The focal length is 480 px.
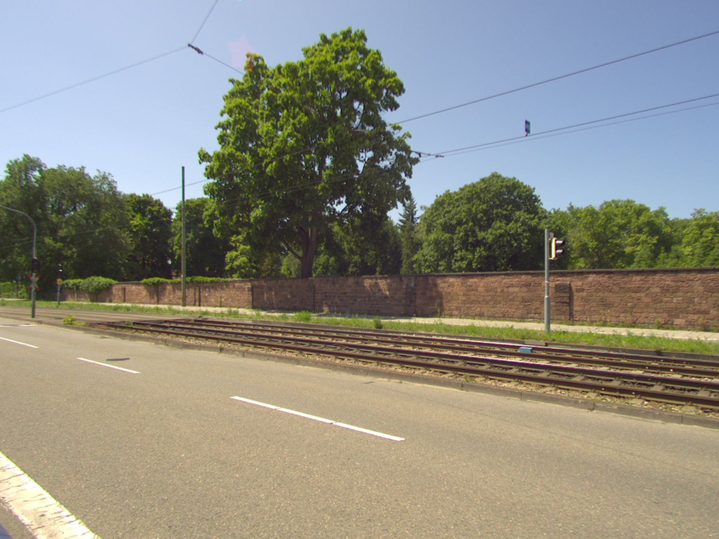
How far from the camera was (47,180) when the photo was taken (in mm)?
61075

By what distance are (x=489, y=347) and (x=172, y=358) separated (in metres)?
8.59

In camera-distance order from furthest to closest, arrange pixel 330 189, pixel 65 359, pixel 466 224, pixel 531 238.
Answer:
pixel 466 224
pixel 531 238
pixel 330 189
pixel 65 359

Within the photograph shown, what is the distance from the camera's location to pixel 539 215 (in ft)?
208

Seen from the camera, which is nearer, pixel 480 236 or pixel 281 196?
pixel 281 196

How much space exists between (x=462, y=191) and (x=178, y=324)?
5197 centimetres

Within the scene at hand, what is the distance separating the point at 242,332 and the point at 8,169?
196 ft

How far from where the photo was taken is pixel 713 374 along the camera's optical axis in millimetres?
9076

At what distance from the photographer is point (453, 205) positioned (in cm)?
6633

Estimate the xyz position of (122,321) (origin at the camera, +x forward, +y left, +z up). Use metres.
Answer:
(26.00, 12.83, -2.73)

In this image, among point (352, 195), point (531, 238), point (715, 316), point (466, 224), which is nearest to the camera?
point (715, 316)

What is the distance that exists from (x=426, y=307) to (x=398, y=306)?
1.70 m

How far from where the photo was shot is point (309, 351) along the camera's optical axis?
14041 millimetres

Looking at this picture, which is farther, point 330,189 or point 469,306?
point 330,189

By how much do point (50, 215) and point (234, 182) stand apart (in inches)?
1759

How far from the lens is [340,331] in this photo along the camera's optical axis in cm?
1880

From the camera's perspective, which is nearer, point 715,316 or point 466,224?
point 715,316

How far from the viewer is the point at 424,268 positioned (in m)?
67.5

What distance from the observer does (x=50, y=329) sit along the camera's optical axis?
2112cm

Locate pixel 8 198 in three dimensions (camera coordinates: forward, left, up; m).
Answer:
(57.46, 41.87, 8.21)

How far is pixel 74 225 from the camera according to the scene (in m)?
59.5

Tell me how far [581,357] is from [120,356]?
1178 cm

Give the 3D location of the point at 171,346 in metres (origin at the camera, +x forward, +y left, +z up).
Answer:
(14.05, 5.50, -2.20)
